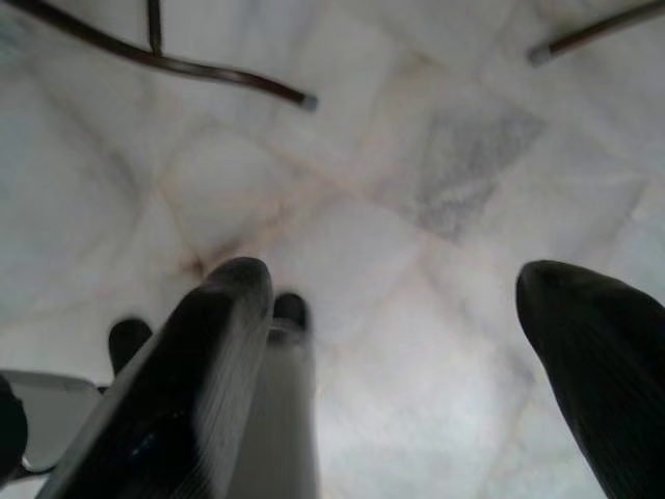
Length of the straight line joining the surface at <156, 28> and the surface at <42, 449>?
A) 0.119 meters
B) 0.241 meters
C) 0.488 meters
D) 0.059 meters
C) 0.488 meters
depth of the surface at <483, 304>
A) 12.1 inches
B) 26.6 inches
B) 26.6 inches
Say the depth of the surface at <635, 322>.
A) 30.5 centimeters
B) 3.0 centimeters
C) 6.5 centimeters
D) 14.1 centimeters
C) 6.5 centimeters
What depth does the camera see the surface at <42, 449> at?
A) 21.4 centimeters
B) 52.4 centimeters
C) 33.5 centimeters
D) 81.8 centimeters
C) 33.5 centimeters
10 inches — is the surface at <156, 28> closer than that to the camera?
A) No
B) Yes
A) No
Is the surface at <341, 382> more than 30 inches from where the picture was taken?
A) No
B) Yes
A) No
